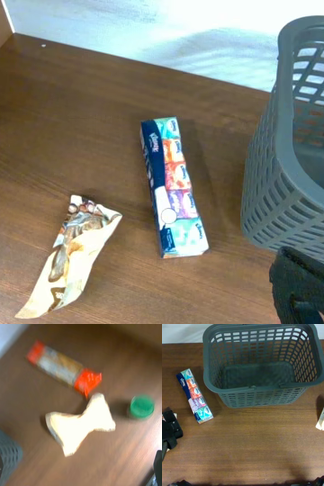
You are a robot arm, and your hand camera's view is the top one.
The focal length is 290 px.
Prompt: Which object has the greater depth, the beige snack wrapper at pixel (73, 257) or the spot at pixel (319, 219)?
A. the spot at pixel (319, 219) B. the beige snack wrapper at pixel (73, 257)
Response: B. the beige snack wrapper at pixel (73, 257)

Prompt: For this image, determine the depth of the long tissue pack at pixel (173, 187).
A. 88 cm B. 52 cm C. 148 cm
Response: B. 52 cm

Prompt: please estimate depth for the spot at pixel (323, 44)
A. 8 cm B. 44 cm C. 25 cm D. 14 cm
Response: B. 44 cm

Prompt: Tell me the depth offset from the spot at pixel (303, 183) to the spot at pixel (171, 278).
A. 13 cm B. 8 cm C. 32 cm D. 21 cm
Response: D. 21 cm

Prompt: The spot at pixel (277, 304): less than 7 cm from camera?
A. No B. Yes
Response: A. No

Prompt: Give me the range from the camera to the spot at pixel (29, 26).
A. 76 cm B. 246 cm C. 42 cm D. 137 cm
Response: A. 76 cm

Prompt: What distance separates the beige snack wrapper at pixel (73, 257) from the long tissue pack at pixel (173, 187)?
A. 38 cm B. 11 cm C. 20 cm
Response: C. 20 cm

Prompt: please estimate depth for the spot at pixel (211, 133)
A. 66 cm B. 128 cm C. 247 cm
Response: A. 66 cm

